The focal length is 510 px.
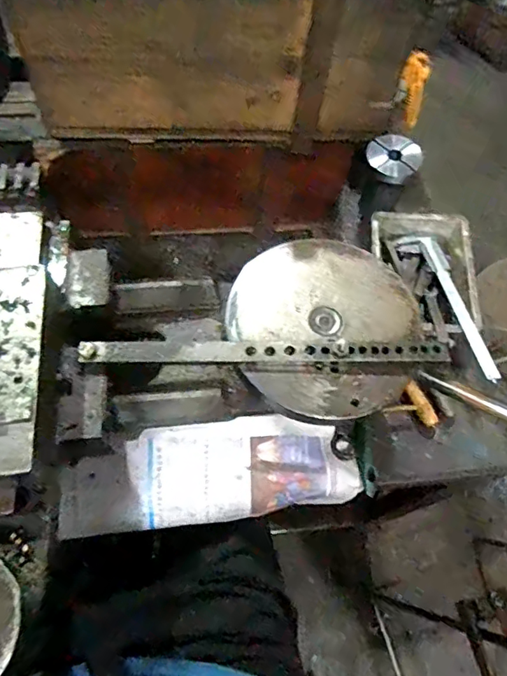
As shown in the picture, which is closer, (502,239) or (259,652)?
(259,652)

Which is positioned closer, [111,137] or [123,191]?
[111,137]

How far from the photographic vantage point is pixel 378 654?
1.102 meters

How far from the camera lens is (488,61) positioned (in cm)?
225.1

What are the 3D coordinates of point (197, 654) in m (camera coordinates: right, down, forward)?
(-0.054, 0.302, 0.487)

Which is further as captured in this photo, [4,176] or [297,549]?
[297,549]

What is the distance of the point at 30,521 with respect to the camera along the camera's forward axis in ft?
1.306

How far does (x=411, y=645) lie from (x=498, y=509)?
1.297ft

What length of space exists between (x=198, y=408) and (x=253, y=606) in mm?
213

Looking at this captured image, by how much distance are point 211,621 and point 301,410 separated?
0.233 metres

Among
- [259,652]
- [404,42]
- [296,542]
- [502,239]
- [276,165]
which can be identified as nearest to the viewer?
[404,42]

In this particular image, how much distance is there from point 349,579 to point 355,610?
65 millimetres

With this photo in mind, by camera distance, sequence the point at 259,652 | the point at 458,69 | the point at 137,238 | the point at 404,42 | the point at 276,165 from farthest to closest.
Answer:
the point at 458,69 > the point at 137,238 > the point at 276,165 > the point at 259,652 > the point at 404,42

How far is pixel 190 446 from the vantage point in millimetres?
545

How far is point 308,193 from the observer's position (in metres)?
0.649

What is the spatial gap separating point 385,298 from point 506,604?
1.246 feet

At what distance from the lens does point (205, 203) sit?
652 millimetres

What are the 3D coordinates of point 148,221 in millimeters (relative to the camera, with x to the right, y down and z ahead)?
(-135, -150, 657)

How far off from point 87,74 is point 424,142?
2.119 m

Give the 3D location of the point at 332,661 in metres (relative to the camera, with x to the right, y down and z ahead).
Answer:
(0.169, 0.689, 1.088)

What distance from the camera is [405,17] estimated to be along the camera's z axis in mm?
446

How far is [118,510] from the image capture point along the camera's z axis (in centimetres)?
54.3

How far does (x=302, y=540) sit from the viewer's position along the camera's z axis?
1137mm
